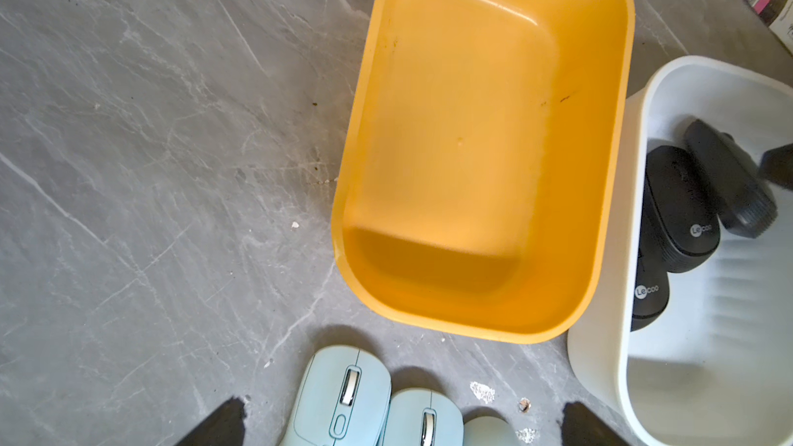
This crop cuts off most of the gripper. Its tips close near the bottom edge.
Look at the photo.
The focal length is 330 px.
What's the approach distance from the fingertips to the yellow bin seen at [471, 205]?
0.172 meters
What's the approach distance from the fingertips to the white bin seen at [706, 381]?
0.128 meters
to reach the white bin seen at [706, 381] do the jaws go right? Answer yes or no.
Yes
What left-right shift would put the TCP in line with the yellow bin seen at [471, 205]?
0.057 meters right
